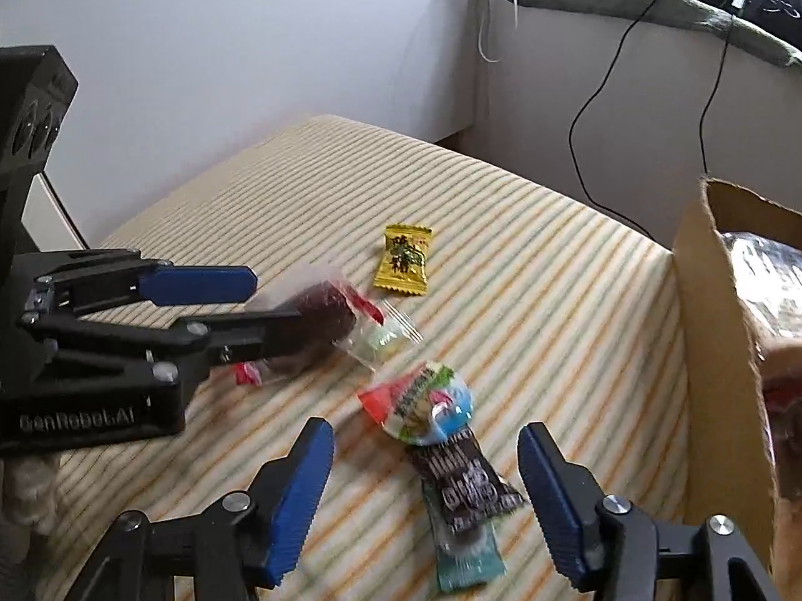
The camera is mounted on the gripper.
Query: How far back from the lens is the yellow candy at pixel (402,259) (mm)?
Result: about 209 mm
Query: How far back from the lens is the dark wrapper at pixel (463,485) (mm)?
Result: about 128 mm
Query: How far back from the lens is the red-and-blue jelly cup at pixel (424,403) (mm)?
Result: about 145 mm
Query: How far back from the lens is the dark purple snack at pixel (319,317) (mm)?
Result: about 165 mm
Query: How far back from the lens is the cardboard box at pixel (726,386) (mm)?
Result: about 115 mm
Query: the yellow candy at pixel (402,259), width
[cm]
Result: about 2.6 cm
